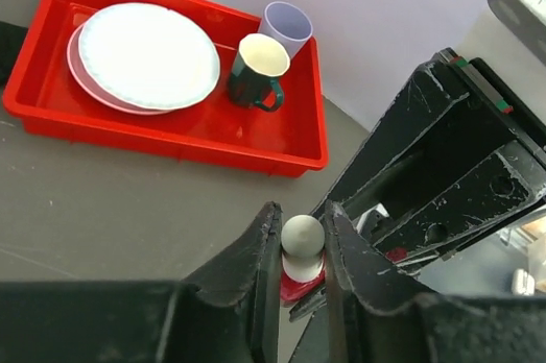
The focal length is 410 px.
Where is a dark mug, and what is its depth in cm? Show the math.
Position in the image: (261, 62)
Edges: (252, 107), (266, 35)
Size in the image = sqrt((266 - 252)^2 + (107 - 35)^2) = 73 px
Physical size ≈ 12.0 cm
Distance = focal length * physical size / size in the image = 410 * 12.0 / 73 = 67.4 cm
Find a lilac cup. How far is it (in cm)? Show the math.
Position in the image: (285, 23)
Edges: (265, 9), (305, 41)
Size in the image = sqrt((305 - 265)^2 + (41 - 9)^2) = 51 px
Physical size ≈ 8.5 cm
Distance = focal length * physical size / size in the image = 410 * 8.5 / 51 = 68.3 cm
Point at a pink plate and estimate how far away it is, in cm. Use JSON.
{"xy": [85, 80], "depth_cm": 57.4}
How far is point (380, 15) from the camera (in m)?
0.704
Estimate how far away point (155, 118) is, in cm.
63.1
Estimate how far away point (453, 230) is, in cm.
15.7
